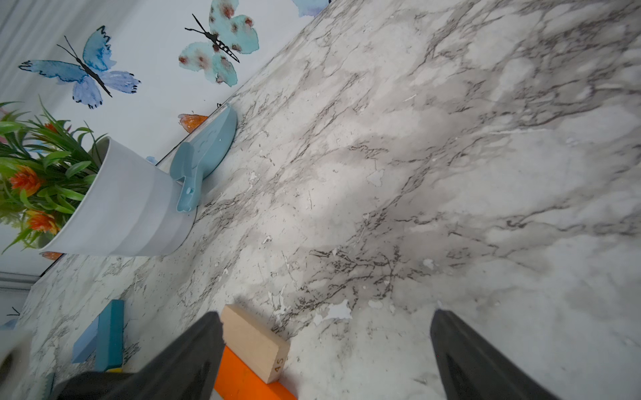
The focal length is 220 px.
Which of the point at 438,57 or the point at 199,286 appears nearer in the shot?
the point at 438,57

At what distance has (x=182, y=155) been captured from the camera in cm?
40.9

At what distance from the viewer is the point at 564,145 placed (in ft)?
0.467

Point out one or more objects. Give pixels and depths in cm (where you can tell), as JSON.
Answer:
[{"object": "plain-wood block", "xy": [254, 341], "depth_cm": 18.4}, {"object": "pale-teal brush", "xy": [204, 152]}]

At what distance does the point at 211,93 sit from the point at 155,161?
206 millimetres

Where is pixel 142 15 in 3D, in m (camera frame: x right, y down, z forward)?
(-0.274, -0.261, 0.341)

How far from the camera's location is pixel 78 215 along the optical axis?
212 millimetres

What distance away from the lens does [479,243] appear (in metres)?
0.145

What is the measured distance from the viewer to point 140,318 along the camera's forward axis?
11.72 inches

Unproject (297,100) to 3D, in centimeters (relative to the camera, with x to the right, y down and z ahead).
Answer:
(-3.3, -12.5, 30.7)

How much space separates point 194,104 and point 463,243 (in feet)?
1.666

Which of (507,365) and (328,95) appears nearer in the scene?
(507,365)

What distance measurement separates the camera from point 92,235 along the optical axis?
228mm

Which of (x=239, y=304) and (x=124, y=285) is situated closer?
(x=239, y=304)

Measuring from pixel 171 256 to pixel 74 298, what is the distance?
0.298m

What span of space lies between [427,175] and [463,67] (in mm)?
103

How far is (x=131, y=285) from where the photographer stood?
1.120ft

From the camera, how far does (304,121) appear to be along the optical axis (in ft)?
0.929
